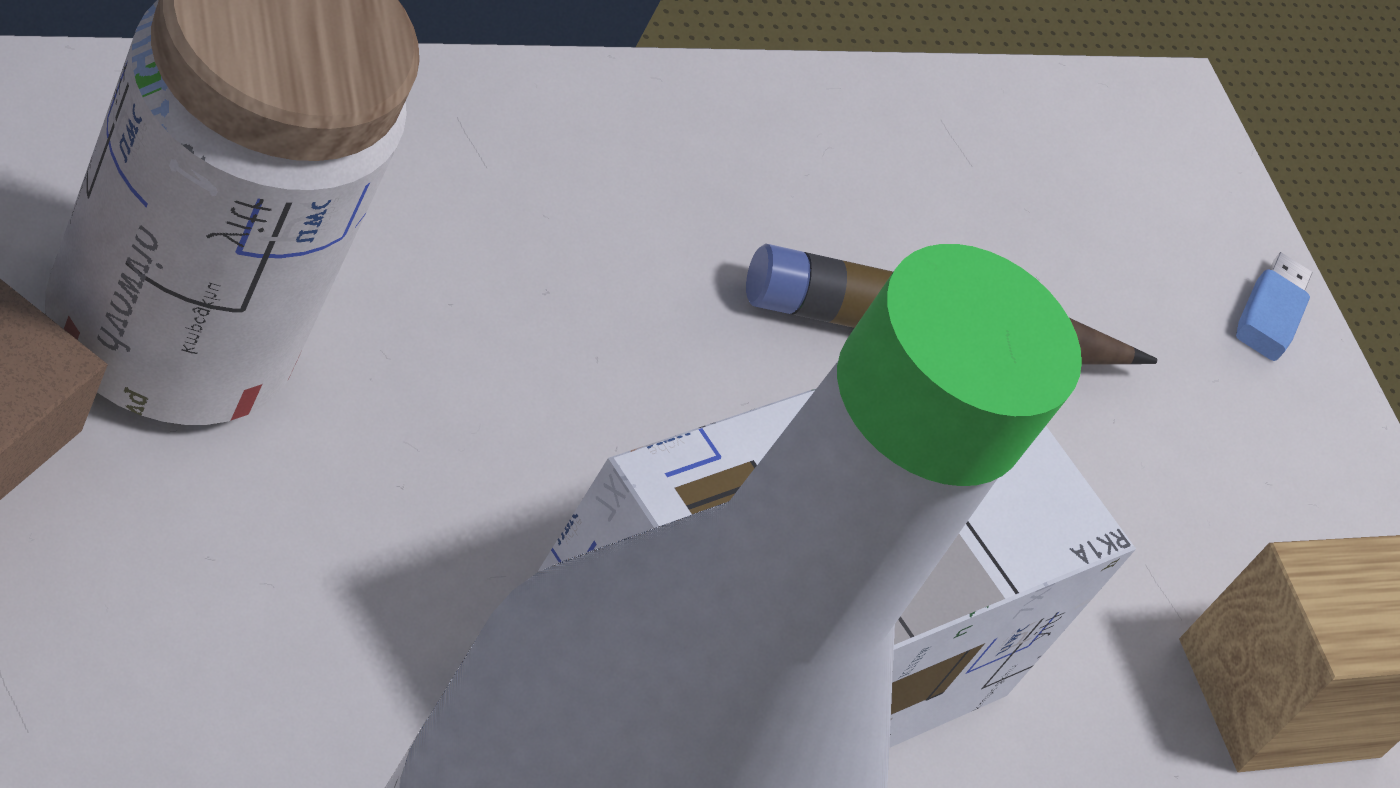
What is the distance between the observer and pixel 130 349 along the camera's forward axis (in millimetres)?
701

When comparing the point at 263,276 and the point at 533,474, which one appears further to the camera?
the point at 533,474

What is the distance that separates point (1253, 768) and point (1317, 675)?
0.140 feet

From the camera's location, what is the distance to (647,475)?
679 mm

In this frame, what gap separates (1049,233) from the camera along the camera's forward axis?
0.894m

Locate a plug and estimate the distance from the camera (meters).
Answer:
[1275, 307], 0.901 meters

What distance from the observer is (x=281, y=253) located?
0.674 m

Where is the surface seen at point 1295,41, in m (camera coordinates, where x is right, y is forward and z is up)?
(0.449, 2.229, 0.266)

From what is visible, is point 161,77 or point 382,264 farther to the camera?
point 382,264

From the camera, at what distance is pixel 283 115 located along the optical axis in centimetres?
64.2

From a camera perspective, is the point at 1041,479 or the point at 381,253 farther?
the point at 381,253

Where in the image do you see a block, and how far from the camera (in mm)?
(1305,654), 766 mm

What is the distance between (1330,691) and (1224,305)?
0.578ft

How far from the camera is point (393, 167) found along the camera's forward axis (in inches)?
31.77

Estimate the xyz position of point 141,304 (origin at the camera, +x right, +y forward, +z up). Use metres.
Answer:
(-0.130, 0.690, 0.021)

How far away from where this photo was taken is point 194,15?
2.126ft

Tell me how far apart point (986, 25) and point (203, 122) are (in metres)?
1.497

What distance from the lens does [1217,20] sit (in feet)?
7.240
